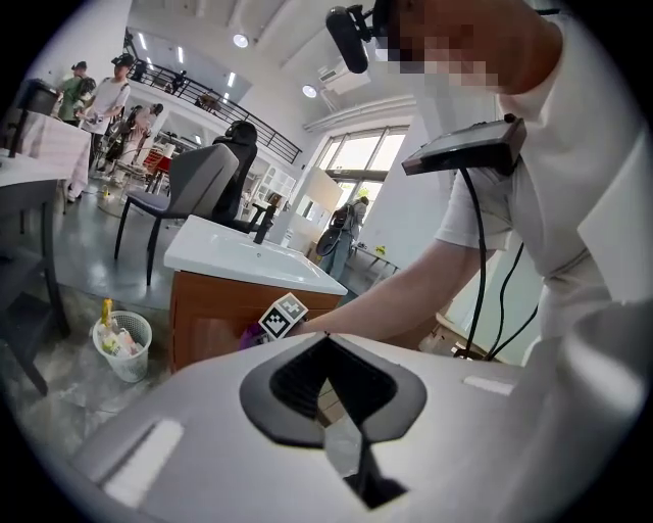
<question>Judging from the image, how far is the spot at [455, 322] from the cabinet at [220, 323] in feet? No need to be exact.</question>
<answer>9</answer>
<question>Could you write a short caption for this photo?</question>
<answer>A person in a T-shirt works beside a sink cabinet in a bright, high-ceilinged room with other people in the background.</answer>
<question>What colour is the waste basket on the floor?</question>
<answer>White</answer>
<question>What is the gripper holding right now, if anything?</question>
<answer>Nothing</answer>
<question>the spot at [455, 322] or the spot at [397, 131] nearer to camera</question>
<answer>spot at [455, 322]</answer>
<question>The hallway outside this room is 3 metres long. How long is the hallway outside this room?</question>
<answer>3 metres</answer>
